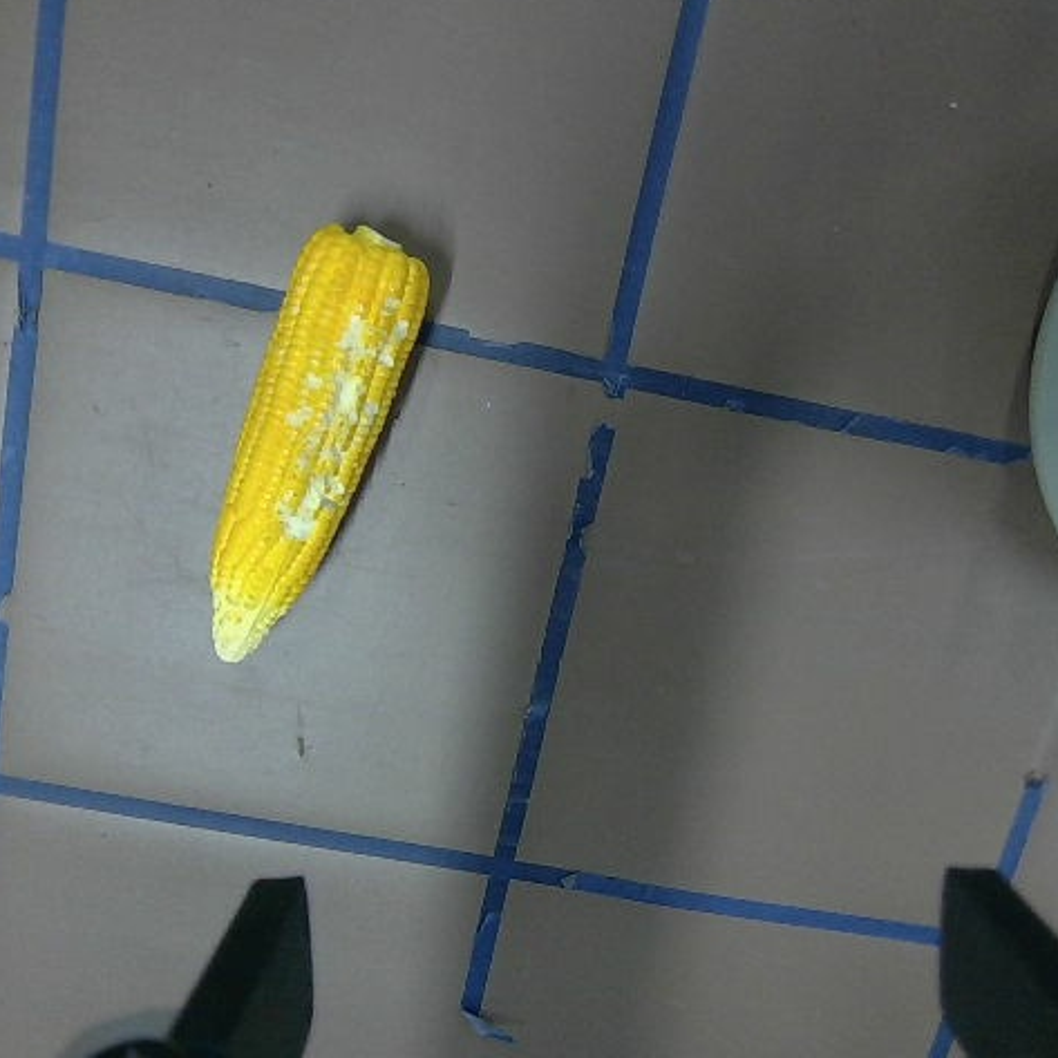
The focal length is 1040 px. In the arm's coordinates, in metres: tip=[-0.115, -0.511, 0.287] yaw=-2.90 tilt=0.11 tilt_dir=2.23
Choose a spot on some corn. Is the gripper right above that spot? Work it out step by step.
Corn: pixel (354, 307)
Where the gripper would land: (539, 516)
Gap right in the image ~ -0.067 m
Gap up in the image ~ 0.090 m
Image right, in the arm's axes = (cos(yaw), sin(yaw)) = (cos(-2.90), sin(-2.90)) = (-0.971, -0.239)
Image up, in the arm's axes = (-sin(yaw), cos(yaw)) = (0.239, -0.971)
Move = gap right * image right + gap up * image up = -0.067 * (-0.971, -0.239) + 0.090 * (0.239, -0.971) = (0.087, -0.071) m
Goal = tip + move = (-0.115, -0.511) + (0.087, -0.071) = (-0.028, -0.582) m
Length of the move = sqrt(0.087**2 + (-0.071)**2) = 0.112 m
Lined up (within 0.02 m)? 0.112 >= 0.02, so no
